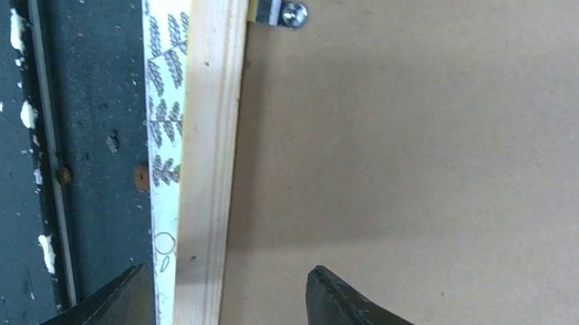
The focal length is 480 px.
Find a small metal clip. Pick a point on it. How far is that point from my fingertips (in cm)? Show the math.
Where the fingertips would meet: at (226, 275), depth ≈ 14.9 cm
Small metal clip: at (275, 11), depth ≈ 13.4 cm
Ahead = object depth − fingertip depth = 13.4 − 14.9 = -1.5 cm
Right of the fingertips ≈ 1.4 cm
Down from the fingertips ≈ -7.6 cm
Straight-line distance = √(ahead² + right² + down²) = √((-1.5)² + 1.4² + (-7.6)²) = 7.9 cm
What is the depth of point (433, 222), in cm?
16.4
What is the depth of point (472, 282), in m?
0.174
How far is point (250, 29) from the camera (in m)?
0.135
